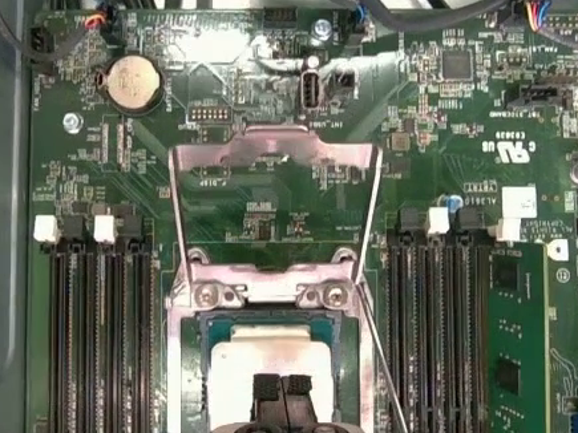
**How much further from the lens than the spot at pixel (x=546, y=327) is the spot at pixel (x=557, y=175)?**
36 mm.

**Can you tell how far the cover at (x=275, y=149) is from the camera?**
188 mm.

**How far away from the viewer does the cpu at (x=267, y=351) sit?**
183 mm.

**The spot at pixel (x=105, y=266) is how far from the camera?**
189 mm.

